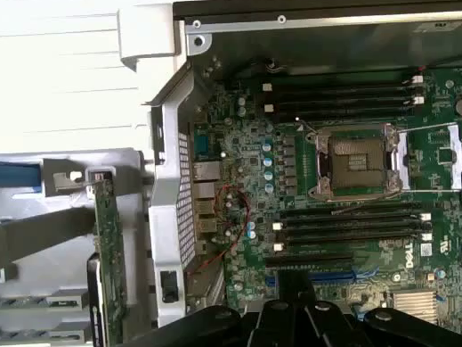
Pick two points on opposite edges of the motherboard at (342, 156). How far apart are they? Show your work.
Actual span: about 23.7 cm
Endpoints: (341, 74), (346, 305)
Span in the image = sqrt((346 - 341)^2 + (305 - 74)^2) = 231 px
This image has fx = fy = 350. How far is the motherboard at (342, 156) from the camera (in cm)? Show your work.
Distance from the camera = focal length * actual span / span in the image = 350 * 23.7 / 231 = 35.9 cm
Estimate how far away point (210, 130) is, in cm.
35.7
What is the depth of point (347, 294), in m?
0.364
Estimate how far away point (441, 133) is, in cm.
35.9
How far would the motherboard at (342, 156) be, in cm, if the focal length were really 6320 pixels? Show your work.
Distance from the camera = focal length * actual span / span in the image = 6320 * 23.7 / 231 = 648.4 cm
